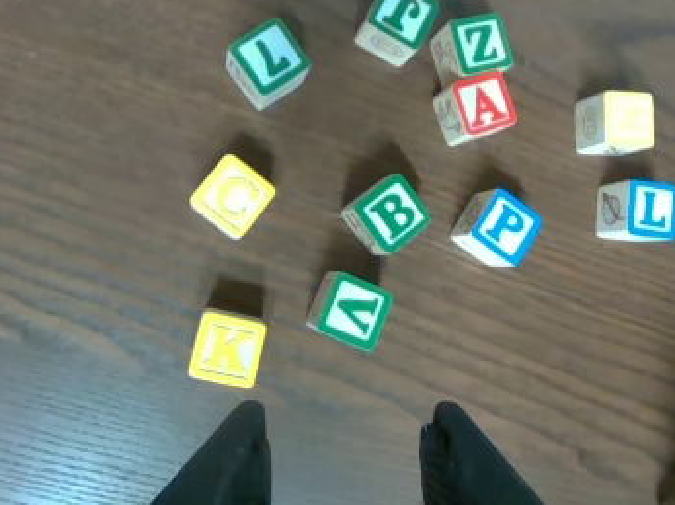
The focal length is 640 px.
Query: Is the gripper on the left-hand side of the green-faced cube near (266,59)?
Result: Nope.
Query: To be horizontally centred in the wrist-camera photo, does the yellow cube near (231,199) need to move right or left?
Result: Right.
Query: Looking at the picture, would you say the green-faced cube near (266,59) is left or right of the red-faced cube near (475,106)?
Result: Left.
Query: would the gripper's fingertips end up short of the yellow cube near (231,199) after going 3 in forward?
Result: Yep.
